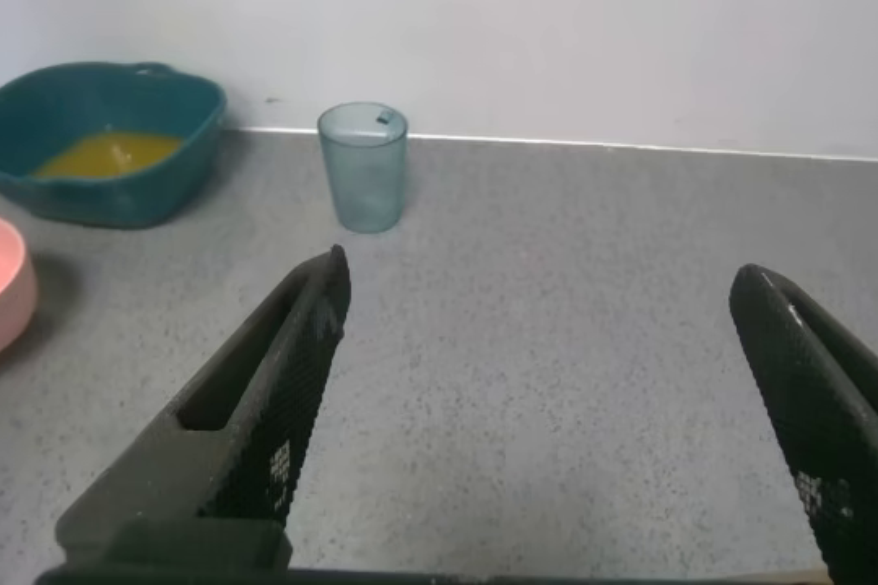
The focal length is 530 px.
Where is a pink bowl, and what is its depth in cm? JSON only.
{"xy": [5, 267], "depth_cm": 41.3}
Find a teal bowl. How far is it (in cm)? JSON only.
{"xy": [73, 99], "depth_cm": 57.6}
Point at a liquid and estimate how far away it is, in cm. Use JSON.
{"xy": [111, 153], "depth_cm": 59.5}
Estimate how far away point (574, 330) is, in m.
0.495
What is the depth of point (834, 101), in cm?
72.8
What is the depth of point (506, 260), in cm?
55.1
